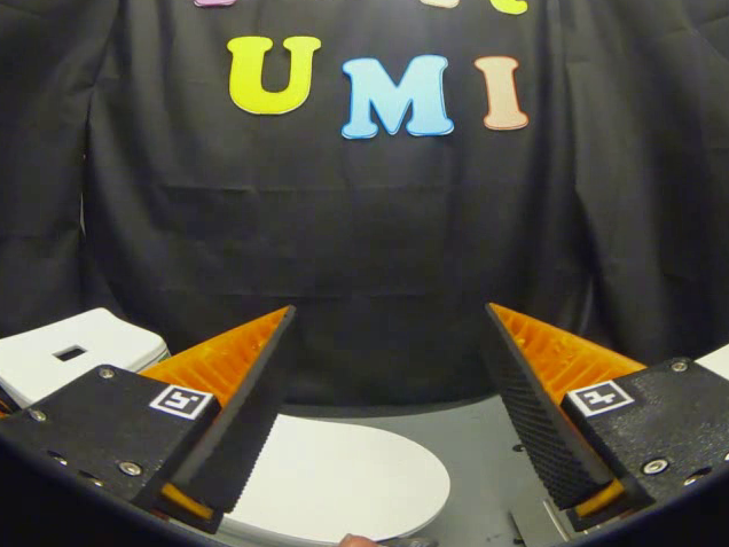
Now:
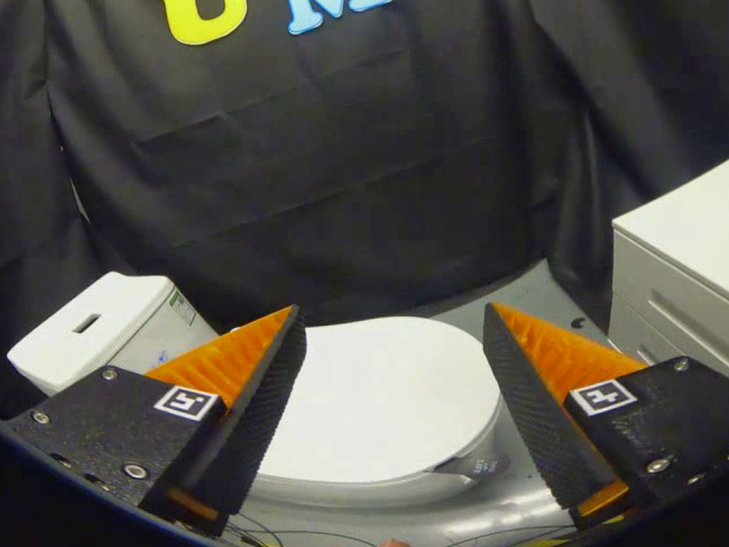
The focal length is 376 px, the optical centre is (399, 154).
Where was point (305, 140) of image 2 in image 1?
[320, 241]
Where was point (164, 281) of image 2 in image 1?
[157, 341]
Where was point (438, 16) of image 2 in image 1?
[486, 159]
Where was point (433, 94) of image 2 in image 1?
[456, 230]
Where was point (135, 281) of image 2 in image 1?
[125, 327]
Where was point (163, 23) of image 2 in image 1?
[224, 77]
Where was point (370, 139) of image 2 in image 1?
[382, 257]
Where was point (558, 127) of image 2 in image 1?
[562, 287]
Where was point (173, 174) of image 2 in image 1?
[181, 228]
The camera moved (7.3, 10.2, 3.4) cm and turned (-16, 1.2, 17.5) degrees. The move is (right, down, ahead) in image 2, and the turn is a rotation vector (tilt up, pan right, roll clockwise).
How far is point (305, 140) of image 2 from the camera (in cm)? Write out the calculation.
Match in image 1: (320, 241)
Lens distortion: too large to triangulate
Depth ≈ 108.9 cm
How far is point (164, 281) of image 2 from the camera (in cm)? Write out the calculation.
Match in image 1: (157, 341)
Lens distortion: too large to triangulate
Depth ≈ 49.4 cm
